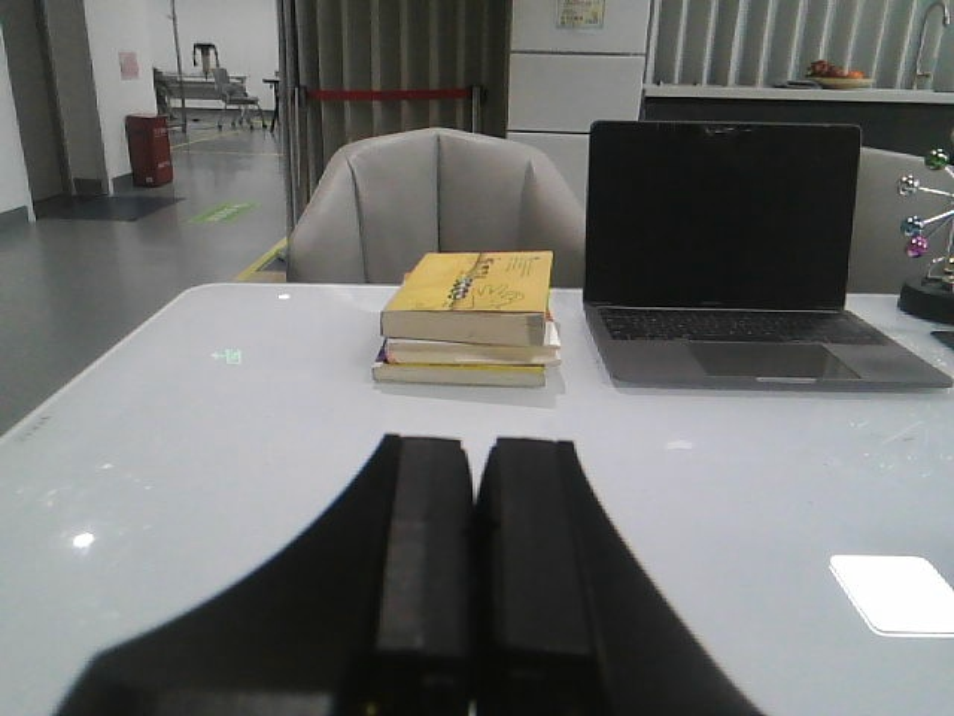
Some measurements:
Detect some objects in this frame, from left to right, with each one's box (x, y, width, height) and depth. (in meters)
1. beige armchair: [288, 128, 296, 158], 1.156 m
2. yellow book: [380, 251, 173, 95], 0.672 m
3. laptop: [583, 121, 370, 270], 0.828 m
4. white square: [830, 555, 124, 82], 0.400 m
5. beige armchair: [848, 148, 106, 146], 1.037 m

